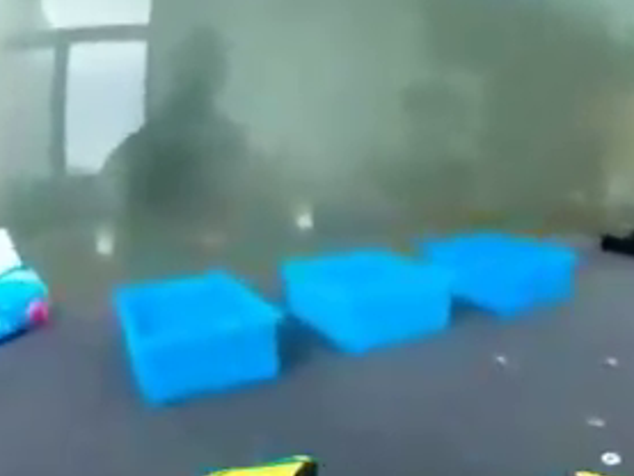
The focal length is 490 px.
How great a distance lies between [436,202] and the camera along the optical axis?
793 millimetres

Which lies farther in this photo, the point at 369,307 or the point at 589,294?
the point at 589,294

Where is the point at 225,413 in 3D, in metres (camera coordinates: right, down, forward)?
(-0.069, 0.119, 0.321)

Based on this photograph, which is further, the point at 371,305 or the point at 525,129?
the point at 525,129

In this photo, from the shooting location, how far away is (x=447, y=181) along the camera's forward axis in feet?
2.61

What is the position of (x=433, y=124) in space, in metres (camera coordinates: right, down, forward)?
(0.185, -0.187, 0.765)

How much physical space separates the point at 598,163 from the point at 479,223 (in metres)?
0.38

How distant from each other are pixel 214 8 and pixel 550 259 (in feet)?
1.77

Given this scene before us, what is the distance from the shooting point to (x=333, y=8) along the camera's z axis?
0.67 metres

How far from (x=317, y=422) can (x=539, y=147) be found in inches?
30.41

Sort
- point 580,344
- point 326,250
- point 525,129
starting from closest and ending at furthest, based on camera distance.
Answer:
point 580,344 → point 326,250 → point 525,129

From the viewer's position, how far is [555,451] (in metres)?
0.23

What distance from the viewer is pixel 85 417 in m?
0.31

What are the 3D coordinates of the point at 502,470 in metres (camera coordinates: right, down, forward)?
(0.094, 0.126, 0.226)

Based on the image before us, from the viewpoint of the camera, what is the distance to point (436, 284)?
0.43 m

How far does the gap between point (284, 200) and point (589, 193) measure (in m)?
0.69

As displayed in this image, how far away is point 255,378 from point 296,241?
1.172 ft

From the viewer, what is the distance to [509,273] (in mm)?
467

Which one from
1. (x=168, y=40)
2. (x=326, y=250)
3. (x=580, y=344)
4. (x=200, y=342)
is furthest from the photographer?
(x=326, y=250)

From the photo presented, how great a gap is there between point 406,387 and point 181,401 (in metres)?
0.17

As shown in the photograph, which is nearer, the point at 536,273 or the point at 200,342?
the point at 200,342

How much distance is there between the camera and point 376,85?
71.7cm

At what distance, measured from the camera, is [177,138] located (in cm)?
61.7
